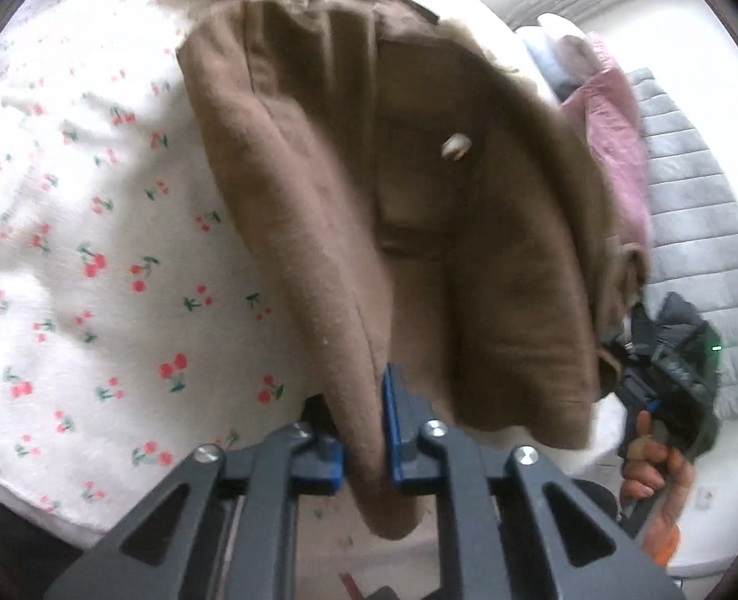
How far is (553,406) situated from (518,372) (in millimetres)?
28

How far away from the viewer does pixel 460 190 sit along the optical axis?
17.6 cm

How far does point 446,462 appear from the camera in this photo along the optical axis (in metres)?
0.07

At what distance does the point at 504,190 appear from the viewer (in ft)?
0.52

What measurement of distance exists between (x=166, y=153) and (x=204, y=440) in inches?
4.65

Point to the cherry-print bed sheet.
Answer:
[84, 233]

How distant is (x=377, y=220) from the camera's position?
6.63 inches

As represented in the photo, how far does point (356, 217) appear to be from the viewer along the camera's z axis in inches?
6.05

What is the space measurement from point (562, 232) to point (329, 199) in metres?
0.13

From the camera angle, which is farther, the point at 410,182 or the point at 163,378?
the point at 410,182

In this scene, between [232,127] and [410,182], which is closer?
[232,127]

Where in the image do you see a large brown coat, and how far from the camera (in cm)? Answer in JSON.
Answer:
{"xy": [426, 224], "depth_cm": 17.4}

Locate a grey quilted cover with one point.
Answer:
(695,209)

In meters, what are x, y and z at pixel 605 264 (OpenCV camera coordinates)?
(0.147, -0.022, 0.144)

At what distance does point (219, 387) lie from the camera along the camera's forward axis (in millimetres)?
98

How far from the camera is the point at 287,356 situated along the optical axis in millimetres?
117

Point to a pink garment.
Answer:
[611,131]

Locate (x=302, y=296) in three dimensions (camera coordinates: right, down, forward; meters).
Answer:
(-0.021, -0.001, 0.093)

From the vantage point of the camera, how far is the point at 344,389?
87mm

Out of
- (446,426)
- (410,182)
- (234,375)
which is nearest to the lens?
(446,426)

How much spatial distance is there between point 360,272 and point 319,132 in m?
0.08
